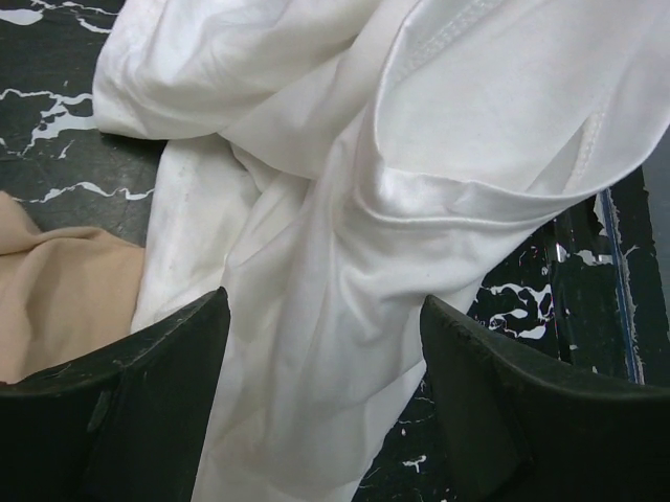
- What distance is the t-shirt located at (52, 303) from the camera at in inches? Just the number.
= 6.5
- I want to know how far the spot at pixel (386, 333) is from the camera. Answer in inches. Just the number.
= 5.6
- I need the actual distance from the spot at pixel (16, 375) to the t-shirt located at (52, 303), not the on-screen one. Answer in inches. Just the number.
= 1.3
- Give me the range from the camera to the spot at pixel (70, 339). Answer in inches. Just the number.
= 6.7
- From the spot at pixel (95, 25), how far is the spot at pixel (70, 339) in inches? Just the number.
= 6.4
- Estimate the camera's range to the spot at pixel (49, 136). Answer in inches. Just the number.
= 7.8
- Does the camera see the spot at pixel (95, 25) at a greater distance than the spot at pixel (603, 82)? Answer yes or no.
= yes
